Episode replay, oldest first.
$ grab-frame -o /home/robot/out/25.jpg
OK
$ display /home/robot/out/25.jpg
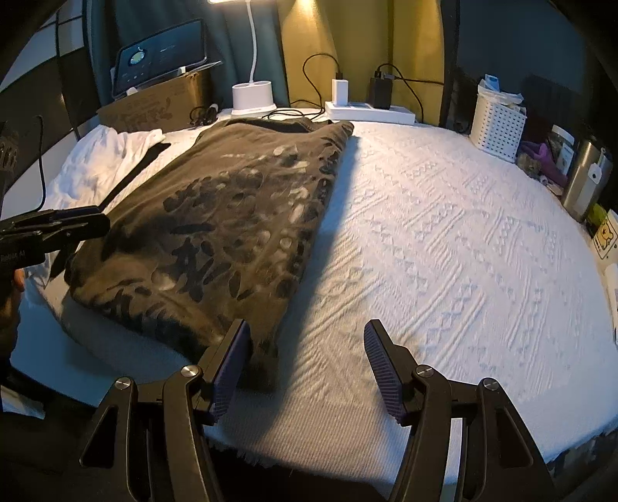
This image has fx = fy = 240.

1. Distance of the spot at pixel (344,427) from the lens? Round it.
About 10 cm
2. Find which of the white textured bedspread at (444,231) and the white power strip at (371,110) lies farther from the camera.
The white power strip
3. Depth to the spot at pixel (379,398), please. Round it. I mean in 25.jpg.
About 11 cm
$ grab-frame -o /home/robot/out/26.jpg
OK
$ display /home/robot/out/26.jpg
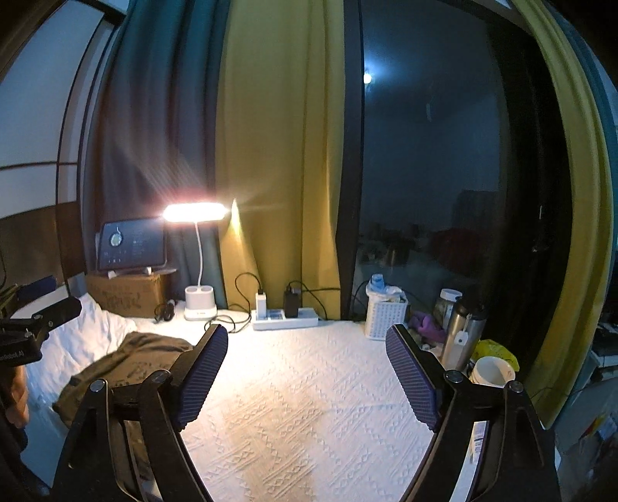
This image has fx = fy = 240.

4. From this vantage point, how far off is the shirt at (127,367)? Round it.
About 35 cm
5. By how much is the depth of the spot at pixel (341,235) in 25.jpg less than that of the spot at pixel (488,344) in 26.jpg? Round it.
24 cm
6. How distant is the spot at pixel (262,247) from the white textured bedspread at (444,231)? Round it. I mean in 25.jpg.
About 16 cm
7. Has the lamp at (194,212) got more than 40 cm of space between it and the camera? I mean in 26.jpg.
Yes
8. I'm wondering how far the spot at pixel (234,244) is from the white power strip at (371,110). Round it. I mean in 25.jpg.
About 41 cm
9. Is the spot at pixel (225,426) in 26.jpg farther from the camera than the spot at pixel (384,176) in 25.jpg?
Yes
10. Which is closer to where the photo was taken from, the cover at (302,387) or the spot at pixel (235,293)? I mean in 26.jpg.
The cover at (302,387)
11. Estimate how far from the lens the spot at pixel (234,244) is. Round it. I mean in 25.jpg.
About 17 cm
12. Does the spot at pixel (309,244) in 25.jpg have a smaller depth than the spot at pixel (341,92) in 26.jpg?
Yes
